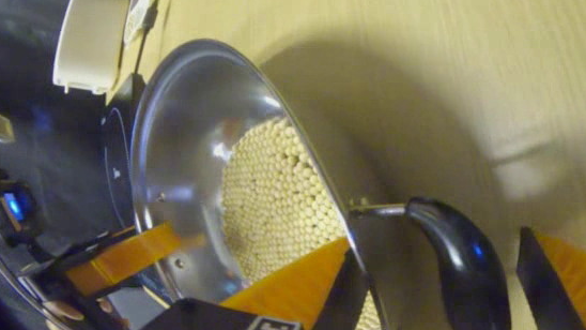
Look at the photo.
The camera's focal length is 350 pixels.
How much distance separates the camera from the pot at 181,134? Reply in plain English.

I'd say 302mm.

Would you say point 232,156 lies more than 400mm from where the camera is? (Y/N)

N

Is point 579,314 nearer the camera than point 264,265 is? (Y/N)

Y

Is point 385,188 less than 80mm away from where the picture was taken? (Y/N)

N

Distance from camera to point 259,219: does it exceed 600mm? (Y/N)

N

